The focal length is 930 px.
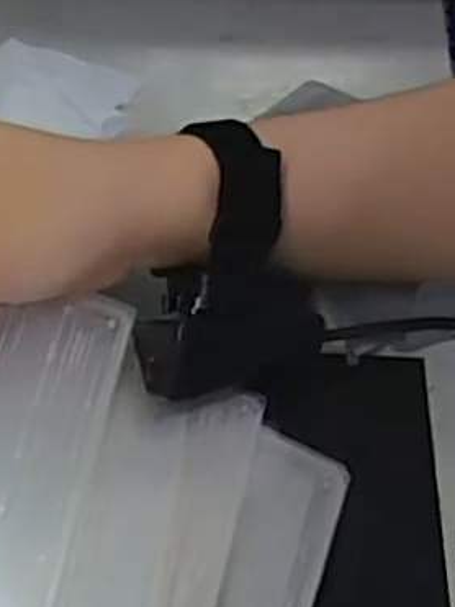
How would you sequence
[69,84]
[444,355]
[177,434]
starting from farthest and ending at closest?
[69,84]
[444,355]
[177,434]

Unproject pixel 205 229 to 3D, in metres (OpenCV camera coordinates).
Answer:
(-0.008, -0.027, 0.336)

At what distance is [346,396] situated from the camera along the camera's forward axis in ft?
1.299

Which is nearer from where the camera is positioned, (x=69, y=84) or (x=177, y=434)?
(x=177, y=434)

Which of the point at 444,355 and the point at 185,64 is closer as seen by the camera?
the point at 444,355

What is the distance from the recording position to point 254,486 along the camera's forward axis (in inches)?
13.81

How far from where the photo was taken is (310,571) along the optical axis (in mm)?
338

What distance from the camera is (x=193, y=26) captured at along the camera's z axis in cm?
55.2

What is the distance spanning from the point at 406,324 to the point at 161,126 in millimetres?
185

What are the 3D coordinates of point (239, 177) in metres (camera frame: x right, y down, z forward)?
(0.004, -0.046, 0.336)

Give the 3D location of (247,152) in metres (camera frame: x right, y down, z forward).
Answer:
(0.008, -0.056, 0.340)

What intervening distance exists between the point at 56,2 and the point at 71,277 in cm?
30.3

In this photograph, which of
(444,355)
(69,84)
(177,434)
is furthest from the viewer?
(69,84)

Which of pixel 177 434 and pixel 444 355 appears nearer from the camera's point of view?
pixel 177 434

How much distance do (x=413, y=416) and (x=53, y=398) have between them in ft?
0.505

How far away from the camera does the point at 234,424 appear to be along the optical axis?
1.191ft

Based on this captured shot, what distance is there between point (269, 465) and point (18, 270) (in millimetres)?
122

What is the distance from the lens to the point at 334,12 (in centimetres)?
56.5

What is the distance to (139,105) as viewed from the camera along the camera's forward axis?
502 mm

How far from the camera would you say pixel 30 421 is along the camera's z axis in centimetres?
33.0

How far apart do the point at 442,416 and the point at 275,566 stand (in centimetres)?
10.7

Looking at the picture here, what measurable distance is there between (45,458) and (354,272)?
15.1 centimetres

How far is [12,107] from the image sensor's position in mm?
481
